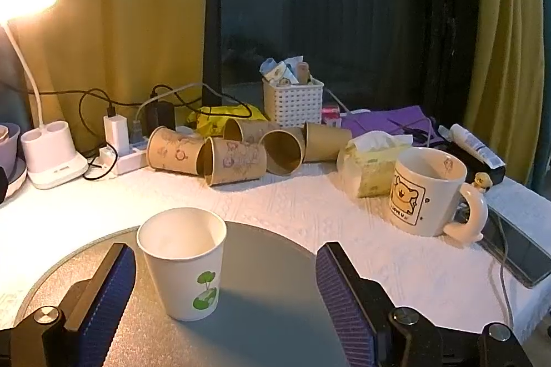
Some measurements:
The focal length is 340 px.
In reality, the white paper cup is 58 mm wide.
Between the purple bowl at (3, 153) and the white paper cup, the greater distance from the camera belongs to the purple bowl.
